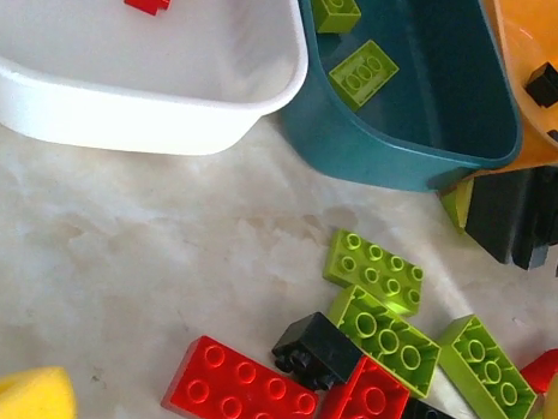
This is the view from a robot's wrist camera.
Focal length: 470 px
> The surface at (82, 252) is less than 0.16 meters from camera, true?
no
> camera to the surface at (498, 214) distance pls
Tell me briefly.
Roughly 0.274 meters.
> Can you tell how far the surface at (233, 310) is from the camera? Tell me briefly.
0.241 meters from the camera.
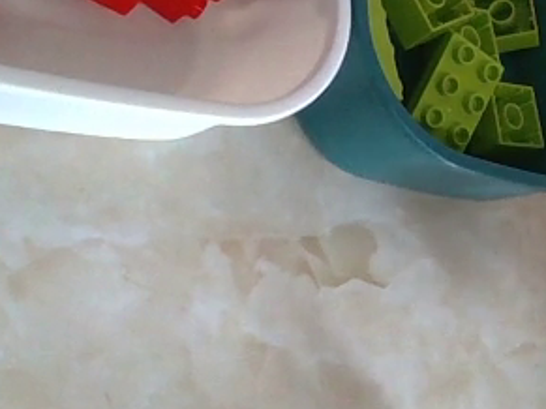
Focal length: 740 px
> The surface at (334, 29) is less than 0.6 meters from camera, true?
yes
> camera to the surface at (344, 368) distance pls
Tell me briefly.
Roughly 0.292 meters.
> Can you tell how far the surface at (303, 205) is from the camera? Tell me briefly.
0.297 meters from the camera.
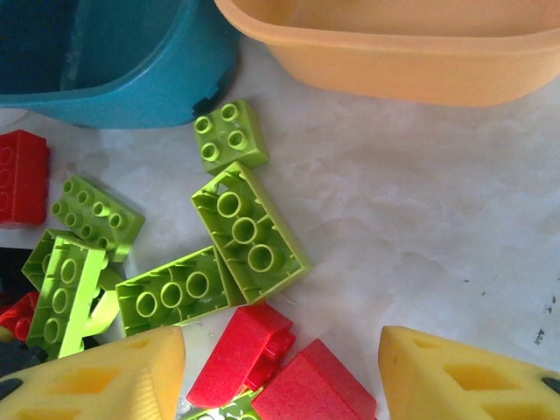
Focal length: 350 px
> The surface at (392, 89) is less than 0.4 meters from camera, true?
yes
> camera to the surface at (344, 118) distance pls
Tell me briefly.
Roughly 0.181 meters.
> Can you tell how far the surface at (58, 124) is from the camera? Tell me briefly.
0.254 meters from the camera.
